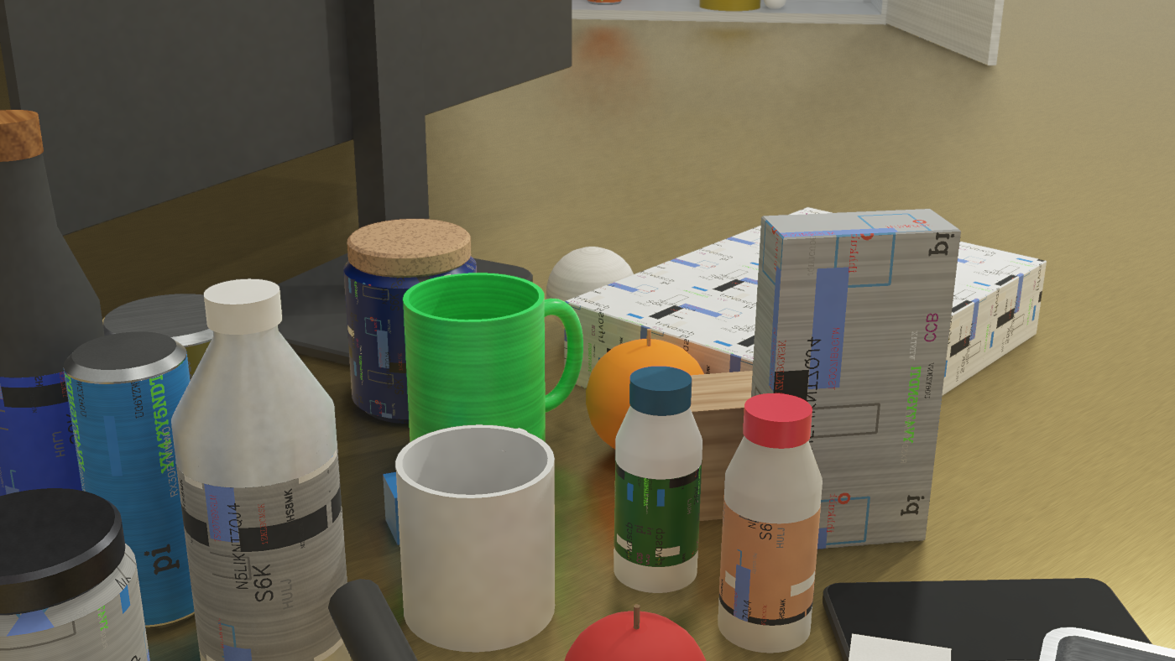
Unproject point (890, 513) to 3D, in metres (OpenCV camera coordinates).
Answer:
(0.160, 0.096, 0.691)

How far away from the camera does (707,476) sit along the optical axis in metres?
0.71

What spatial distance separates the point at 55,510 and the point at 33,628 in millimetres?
50

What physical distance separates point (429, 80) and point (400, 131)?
0.275 ft

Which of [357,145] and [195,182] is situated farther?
[357,145]

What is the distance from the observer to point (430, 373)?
72.4cm

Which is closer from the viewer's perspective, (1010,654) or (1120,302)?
(1010,654)

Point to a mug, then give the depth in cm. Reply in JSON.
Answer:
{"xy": [477, 541], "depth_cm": 58.5}

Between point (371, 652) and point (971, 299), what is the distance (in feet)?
1.74

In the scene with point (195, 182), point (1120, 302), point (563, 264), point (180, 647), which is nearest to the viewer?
point (180, 647)

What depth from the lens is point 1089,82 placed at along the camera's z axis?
1879 millimetres

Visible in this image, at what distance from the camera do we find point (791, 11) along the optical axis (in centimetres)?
240.1

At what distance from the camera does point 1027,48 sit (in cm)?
214.6

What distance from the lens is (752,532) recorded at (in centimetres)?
58.7

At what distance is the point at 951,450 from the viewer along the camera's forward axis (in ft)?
2.63

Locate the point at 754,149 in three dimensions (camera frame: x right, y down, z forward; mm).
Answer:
(191, -207, 1500)

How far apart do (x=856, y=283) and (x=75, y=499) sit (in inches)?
14.37

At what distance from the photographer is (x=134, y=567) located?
474 millimetres
